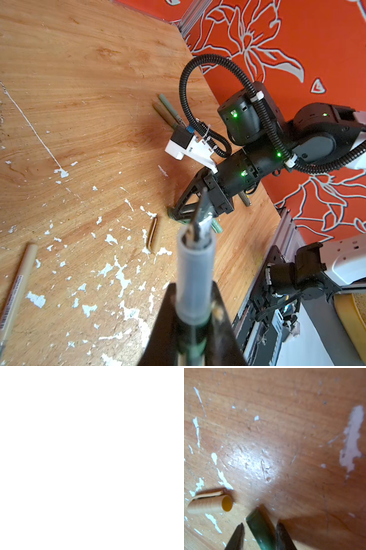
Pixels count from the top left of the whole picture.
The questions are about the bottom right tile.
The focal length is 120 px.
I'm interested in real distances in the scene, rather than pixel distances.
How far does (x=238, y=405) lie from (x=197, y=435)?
0.156ft

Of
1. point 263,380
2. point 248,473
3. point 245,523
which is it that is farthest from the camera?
point 245,523

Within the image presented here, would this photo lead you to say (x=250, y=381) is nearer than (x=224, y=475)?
Yes

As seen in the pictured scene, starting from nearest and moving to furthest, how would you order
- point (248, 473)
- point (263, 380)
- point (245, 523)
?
point (263, 380)
point (248, 473)
point (245, 523)

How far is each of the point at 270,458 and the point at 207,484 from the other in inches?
2.85

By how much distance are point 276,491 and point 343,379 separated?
6.6cm

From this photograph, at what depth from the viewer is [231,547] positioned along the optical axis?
0.07 m

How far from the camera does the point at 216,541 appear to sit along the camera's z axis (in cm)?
14.0

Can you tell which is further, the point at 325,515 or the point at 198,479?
the point at 198,479

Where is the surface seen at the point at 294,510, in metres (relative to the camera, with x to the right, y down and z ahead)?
(0.013, 0.033, 0.086)

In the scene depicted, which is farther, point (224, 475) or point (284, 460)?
point (224, 475)

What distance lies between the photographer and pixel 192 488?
12.0cm

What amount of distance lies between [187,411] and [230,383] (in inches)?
1.82

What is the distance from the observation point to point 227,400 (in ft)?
0.24

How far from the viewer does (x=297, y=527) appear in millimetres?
89

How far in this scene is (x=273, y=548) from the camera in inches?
3.49

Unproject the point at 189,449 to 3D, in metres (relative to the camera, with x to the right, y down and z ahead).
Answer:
(-0.078, -0.008, 0.102)

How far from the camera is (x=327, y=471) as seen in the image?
0.07 m

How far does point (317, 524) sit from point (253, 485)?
5.0 cm

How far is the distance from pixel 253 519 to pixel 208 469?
56 millimetres

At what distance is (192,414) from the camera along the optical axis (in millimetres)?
88

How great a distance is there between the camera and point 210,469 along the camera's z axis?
0.10 m

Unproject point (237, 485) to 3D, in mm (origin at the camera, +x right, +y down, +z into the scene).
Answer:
(-31, 21, 96)
